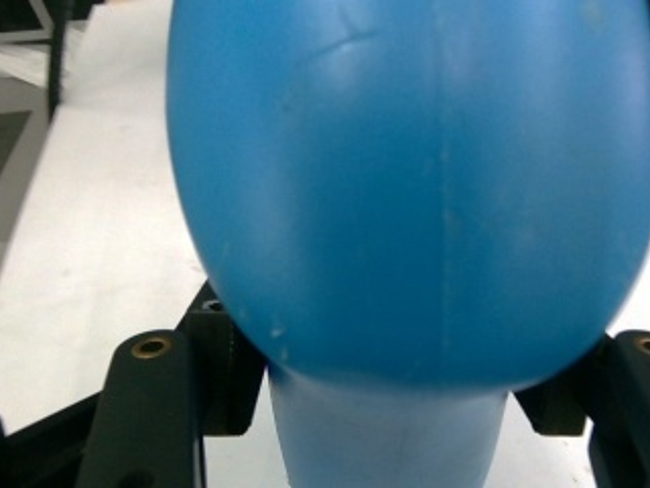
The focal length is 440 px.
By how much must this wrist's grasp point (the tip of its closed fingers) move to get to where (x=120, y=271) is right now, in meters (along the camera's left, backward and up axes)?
(0.132, -0.151, -0.008)

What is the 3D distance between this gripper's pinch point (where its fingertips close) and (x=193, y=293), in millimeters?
164

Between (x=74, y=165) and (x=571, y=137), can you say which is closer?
(x=571, y=137)

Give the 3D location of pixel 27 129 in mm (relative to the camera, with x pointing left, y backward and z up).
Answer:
(959, -1430, 370)

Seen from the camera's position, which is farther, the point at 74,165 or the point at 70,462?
the point at 74,165

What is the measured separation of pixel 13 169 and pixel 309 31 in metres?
1.559

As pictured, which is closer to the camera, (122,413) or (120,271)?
(122,413)

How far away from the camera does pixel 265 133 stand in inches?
1.87

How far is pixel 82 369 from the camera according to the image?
0.734ft

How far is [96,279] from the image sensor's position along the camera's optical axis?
0.261 metres

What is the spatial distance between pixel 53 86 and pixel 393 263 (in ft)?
1.428

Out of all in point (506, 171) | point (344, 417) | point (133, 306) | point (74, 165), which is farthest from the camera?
point (74, 165)

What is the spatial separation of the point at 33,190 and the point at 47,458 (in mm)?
311

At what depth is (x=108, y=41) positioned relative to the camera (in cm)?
47.0

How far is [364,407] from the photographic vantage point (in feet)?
0.214

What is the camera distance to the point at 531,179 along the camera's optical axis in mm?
46

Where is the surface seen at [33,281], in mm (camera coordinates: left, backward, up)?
(172, -262, -22)

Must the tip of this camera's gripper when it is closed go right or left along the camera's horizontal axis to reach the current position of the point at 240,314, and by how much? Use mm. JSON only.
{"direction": "left", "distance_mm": 22}

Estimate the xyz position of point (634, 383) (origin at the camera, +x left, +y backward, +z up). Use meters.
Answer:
(-0.043, -0.060, -0.019)

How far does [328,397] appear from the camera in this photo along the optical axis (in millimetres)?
66

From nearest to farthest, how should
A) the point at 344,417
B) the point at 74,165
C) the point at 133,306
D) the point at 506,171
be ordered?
the point at 506,171, the point at 344,417, the point at 133,306, the point at 74,165

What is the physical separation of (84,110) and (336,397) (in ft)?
1.327

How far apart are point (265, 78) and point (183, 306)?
218mm

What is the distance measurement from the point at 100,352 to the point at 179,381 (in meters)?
0.195

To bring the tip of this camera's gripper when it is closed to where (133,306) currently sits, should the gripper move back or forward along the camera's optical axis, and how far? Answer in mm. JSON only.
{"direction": "forward", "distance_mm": 135}

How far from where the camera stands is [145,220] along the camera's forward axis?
0.290m

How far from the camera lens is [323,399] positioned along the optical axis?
6.8cm
